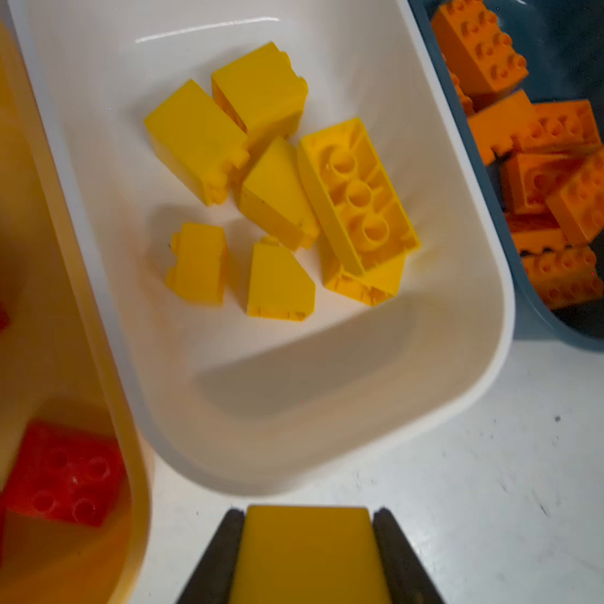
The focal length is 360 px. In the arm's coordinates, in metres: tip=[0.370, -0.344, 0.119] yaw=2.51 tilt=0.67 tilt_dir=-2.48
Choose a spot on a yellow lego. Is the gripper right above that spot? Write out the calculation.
Yellow lego: at (309, 574)
Spot straight below the gripper: (306, 522)
Gap right in the image ≈ -0.003 m
Gap up in the image ≈ -0.004 m
Image right, in the arm's axes = (cos(yaw), sin(yaw)) = (cos(2.51), sin(2.51)) = (-0.807, 0.590)
Image up, in the arm's axes = (-sin(yaw), cos(yaw)) = (-0.590, -0.807)
Move = gap right · image right + gap up · image up = -0.003 · (-0.807, 0.590) + (-0.004) · (-0.590, -0.807) = (0.005, 0.001) m
Goal = tip + move = (0.370, -0.344) + (0.005, 0.001) = (0.375, -0.343) m
Length of the move = √(0.005² + 0.001²) = 0.005 m
Lined up (within 0.02 m)? 0.005 < 0.02, so yes
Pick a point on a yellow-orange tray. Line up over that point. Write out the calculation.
Yellow-orange tray: at (96, 336)
Spot straight below the gripper: (306, 522)
Gap right in the image ≈ -0.065 m
Gap up in the image ≈ 0.049 m
Image right, in the arm's axes = (cos(yaw), sin(yaw)) = (cos(2.51), sin(2.51)) = (-0.807, 0.590)
Image up, in the arm's axes = (-sin(yaw), cos(yaw)) = (-0.590, -0.807)
Move = gap right · image right + gap up · image up = -0.065 · (-0.807, 0.590) + 0.049 · (-0.590, -0.807) = (0.024, -0.078) m
Goal = tip + move = (0.370, -0.344) + (0.024, -0.078) = (0.394, -0.422) m
Length of the move = √(0.024² + (-0.078)²) = 0.082 m
Already lined up (within 0.02 m)? 0.082 ≥ 0.02, so no
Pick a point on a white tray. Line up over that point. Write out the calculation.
White tray: at (469, 293)
Spot straight below the gripper: (306, 522)
Gap right in the image ≈ 0.091 m
Gap up in the image ≈ 0.073 m
Image right, in the arm's axes = (cos(yaw), sin(yaw)) = (cos(2.51), sin(2.51)) = (-0.807, 0.590)
Image up, in the arm's axes = (-sin(yaw), cos(yaw)) = (-0.590, -0.807)
Move = gap right · image right + gap up · image up = 0.091 · (-0.807, 0.590) + 0.073 · (-0.590, -0.807) = (-0.117, -0.005) m
Goal = tip + move = (0.370, -0.344) + (-0.117, -0.005) = (0.253, -0.349) m
Length of the move = √((-0.117)² + (-0.005)²) = 0.117 m
Already lined up (within 0.02 m)? 0.117 ≥ 0.02, so no
